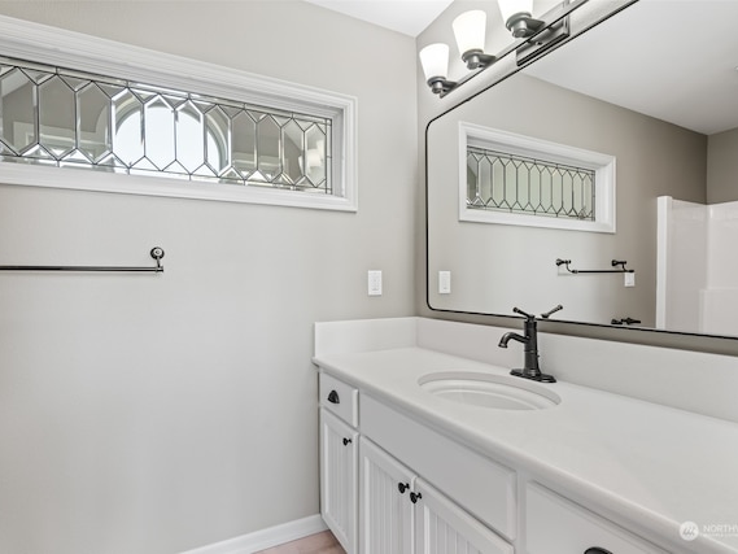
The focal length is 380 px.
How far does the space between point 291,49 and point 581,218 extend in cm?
143

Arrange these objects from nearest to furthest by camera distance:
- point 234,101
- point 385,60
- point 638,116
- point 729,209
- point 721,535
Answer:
point 721,535 → point 729,209 → point 638,116 → point 234,101 → point 385,60

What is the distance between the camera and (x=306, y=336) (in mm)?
1778

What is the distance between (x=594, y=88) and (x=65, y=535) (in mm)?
2396

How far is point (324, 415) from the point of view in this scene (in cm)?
171

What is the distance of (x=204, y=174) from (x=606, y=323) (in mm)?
1618

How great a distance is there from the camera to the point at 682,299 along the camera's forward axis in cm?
104

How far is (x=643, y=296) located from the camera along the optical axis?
112cm

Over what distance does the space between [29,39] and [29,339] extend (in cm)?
103

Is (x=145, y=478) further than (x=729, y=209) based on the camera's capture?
Yes

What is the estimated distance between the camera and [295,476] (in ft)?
5.75

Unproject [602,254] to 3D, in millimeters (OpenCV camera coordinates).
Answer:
(740, -70, 1232)

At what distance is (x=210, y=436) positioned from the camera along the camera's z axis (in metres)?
1.58

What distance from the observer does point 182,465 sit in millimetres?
1536

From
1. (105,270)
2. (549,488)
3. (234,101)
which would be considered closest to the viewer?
(549,488)

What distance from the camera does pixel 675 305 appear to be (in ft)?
3.46

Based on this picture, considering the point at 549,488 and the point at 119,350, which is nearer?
the point at 549,488

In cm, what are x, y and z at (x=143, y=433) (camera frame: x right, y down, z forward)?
(-88, 61, 147)

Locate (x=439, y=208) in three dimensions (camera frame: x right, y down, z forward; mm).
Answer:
(347, -344, 1919)

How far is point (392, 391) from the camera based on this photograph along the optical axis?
3.94 ft

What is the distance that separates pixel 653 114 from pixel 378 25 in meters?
1.40

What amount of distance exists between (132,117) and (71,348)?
36.2 inches

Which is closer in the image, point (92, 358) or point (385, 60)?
point (92, 358)
